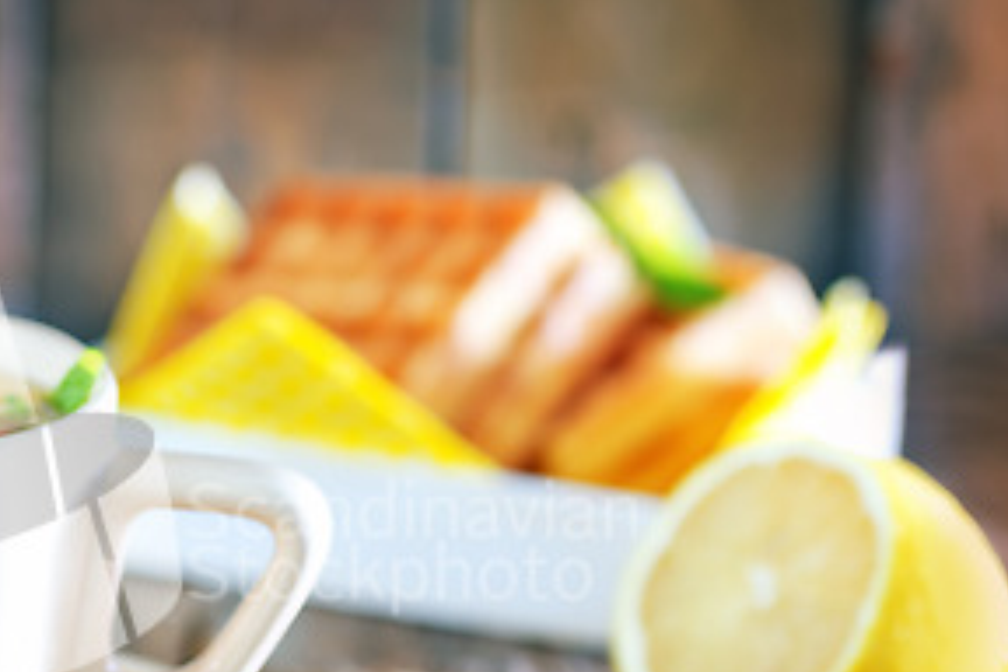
how far between the halved lemon at pixel 820,635 and the white tray at pixel 474,526
Tell me briefly.
Looks like 112 mm.
How far off is the halved lemon at pixel 820,635 from whoever took this picture? Tell me briefly.
Roughly 468 mm.
